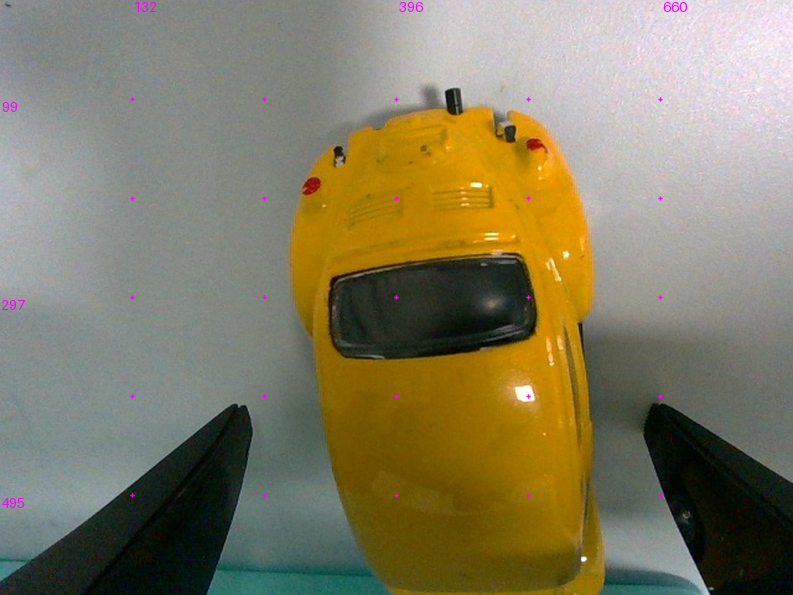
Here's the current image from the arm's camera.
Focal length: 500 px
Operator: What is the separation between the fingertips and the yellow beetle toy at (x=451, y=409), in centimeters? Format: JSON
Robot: {"result_cm": 3.9}
